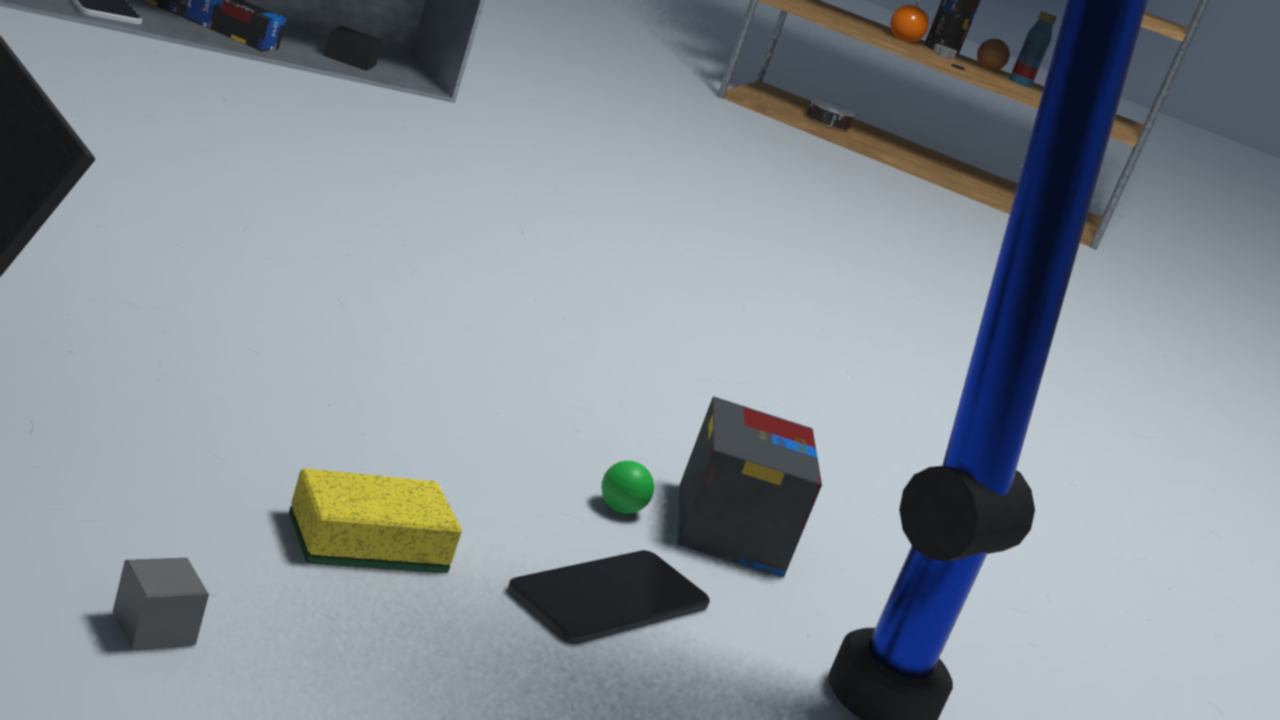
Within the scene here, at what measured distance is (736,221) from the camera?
2077mm

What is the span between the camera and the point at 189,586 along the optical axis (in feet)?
2.78

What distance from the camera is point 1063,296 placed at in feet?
3.12

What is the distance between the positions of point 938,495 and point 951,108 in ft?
9.25

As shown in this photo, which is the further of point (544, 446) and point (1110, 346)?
point (1110, 346)

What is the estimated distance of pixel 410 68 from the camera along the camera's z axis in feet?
7.36

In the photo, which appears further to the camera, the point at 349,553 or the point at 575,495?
the point at 575,495

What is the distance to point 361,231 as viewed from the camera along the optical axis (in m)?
1.56

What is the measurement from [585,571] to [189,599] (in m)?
0.30

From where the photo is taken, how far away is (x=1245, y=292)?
277.1 cm

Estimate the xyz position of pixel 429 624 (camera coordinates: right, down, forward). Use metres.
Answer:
(-0.128, 0.161, 0.957)

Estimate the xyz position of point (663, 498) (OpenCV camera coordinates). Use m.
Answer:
(0.018, 0.108, 1.227)

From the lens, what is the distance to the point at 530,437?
1.25m

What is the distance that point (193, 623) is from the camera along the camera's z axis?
33.58 inches

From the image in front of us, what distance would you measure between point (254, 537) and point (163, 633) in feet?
0.47

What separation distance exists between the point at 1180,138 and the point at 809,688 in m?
3.97

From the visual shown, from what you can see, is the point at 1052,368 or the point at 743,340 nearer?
the point at 743,340
